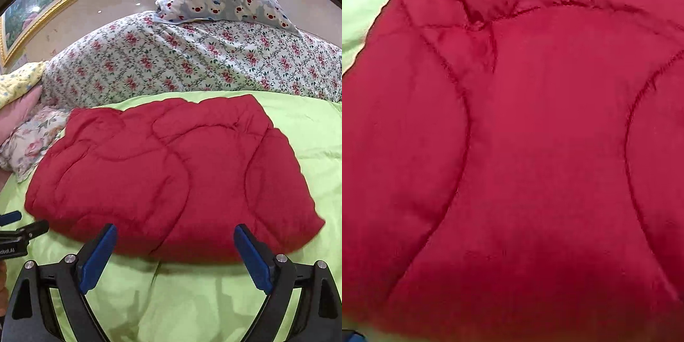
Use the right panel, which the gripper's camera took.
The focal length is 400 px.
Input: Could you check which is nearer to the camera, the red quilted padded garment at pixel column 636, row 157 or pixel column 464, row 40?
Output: the red quilted padded garment at pixel column 636, row 157
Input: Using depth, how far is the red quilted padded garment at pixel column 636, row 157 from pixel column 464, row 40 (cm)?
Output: roughly 10.3 cm
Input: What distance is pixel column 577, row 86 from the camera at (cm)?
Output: roughly 16.2 cm
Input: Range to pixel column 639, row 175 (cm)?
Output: roughly 14.1 cm
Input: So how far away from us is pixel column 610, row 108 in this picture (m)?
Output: roughly 0.155 m
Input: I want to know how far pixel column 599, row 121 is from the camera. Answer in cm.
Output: roughly 15.2 cm
